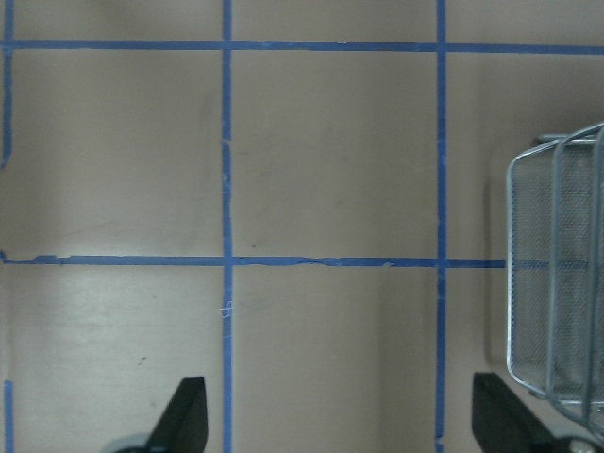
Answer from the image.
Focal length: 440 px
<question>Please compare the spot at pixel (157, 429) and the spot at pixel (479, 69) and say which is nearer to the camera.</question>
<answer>spot at pixel (157, 429)</answer>
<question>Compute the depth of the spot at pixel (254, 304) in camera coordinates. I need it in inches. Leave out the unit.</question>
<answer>19.3</answer>
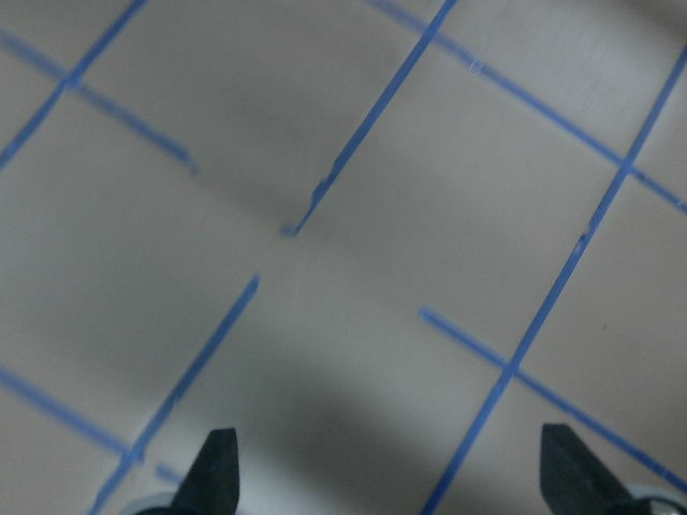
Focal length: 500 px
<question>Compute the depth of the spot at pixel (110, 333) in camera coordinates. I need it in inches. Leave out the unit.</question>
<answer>16.6</answer>
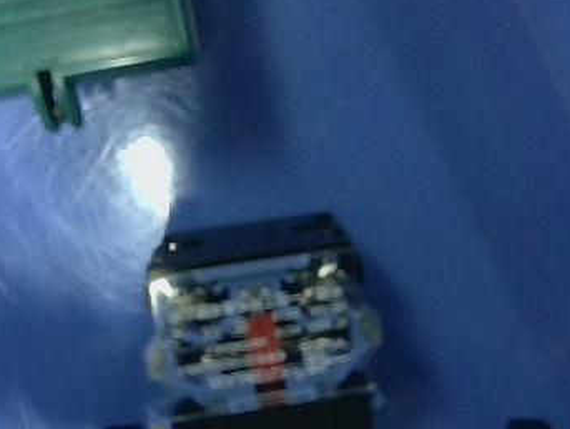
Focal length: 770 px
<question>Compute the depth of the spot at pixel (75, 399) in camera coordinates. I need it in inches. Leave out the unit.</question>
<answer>6.0</answer>
